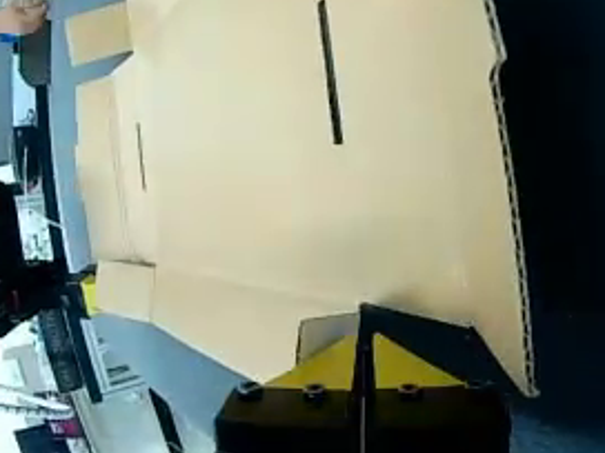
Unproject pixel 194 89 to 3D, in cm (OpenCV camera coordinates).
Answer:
(-5.1, -6.2, 20.8)

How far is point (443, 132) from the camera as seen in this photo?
10.0 cm

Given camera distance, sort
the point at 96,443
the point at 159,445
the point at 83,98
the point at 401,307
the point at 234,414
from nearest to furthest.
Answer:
1. the point at 234,414
2. the point at 401,307
3. the point at 83,98
4. the point at 96,443
5. the point at 159,445

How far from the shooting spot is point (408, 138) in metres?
0.110

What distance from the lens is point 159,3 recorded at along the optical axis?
0.233 meters

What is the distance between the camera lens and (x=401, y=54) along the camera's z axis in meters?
0.105

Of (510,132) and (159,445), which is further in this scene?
(159,445)

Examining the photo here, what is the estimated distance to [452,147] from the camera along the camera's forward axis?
3.85 inches

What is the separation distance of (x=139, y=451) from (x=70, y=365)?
231.6cm

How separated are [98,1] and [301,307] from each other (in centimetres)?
35.6

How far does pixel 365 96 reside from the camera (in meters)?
0.119

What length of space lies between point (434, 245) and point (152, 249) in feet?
0.730

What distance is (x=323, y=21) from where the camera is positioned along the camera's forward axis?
0.128 meters

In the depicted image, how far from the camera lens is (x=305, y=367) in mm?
98

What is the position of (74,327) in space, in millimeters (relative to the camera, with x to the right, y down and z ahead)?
(-679, 309, 1254)

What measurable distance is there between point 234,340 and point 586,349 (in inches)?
5.70

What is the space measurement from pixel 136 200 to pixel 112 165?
0.047m

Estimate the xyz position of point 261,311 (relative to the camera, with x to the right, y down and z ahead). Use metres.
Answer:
(-0.016, 0.033, 0.181)

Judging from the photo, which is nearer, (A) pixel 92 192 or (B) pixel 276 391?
(B) pixel 276 391

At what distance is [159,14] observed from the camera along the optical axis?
23.5 centimetres

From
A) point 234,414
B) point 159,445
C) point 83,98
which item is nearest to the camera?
point 234,414

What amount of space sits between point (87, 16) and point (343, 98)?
0.758 feet

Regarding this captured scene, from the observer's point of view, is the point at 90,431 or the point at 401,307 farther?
the point at 90,431
